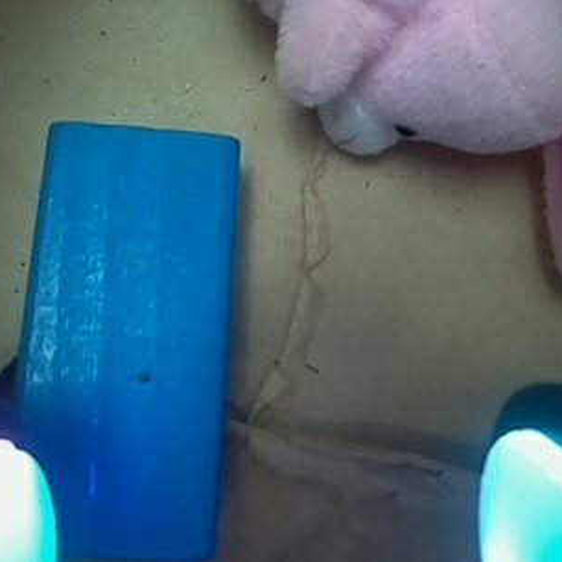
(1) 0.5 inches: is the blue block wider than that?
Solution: yes
